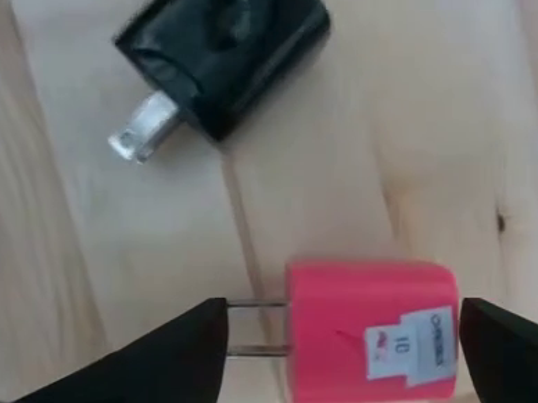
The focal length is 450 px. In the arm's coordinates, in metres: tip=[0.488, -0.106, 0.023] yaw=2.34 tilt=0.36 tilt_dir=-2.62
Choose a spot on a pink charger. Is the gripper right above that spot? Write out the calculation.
Pink charger: pixel (369, 351)
Going straight down, the gripper lands at: (348, 319)
Offset right in the picture ≈ 0.004 m
Offset up in the picture ≈ -0.006 m
Picture right, in the arm's axes = (cos(yaw), sin(yaw)) = (cos(2.34), sin(2.34)) = (-0.696, 0.718)
Picture up, in the arm's axes = (-sin(yaw), cos(yaw)) = (-0.718, -0.696)
Move = offset right × picture right + offset up × picture up = 0.004 × (-0.696, 0.718) + (-0.006) × (-0.718, -0.696) = (0.002, 0.007) m
Goal = tip + move = (0.488, -0.106) + (0.002, 0.007) = (0.490, -0.099) m
Distance to move = √(0.002² + 0.007²) = 0.007 m
Lined up (within 0.02 m)? 0.007 < 0.02, so yes
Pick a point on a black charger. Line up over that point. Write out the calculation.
Black charger: pixel (223, 51)
Going straight down, the gripper lands at: (348, 319)
Offset right in the picture ≈ -0.028 m
Offset up in the picture ≈ 0.059 m
Picture right, in the arm's axes = (cos(yaw), sin(yaw)) = (cos(2.34), sin(2.34)) = (-0.696, 0.718)
Picture up, in the arm's axes = (-sin(yaw), cos(yaw)) = (-0.718, -0.696)
Move = offset right × picture right + offset up × picture up = -0.028 × (-0.696, 0.718) + 0.059 × (-0.718, -0.696) = (-0.023, -0.061) m
Goal = tip + move = (0.488, -0.106) + (-0.023, -0.061) = (0.465, -0.167) m
Distance to move = √((-0.023)² + (-0.061)²) = 0.065 m
Already lined up (within 0.02 m)? 0.065 ≥ 0.02, so no
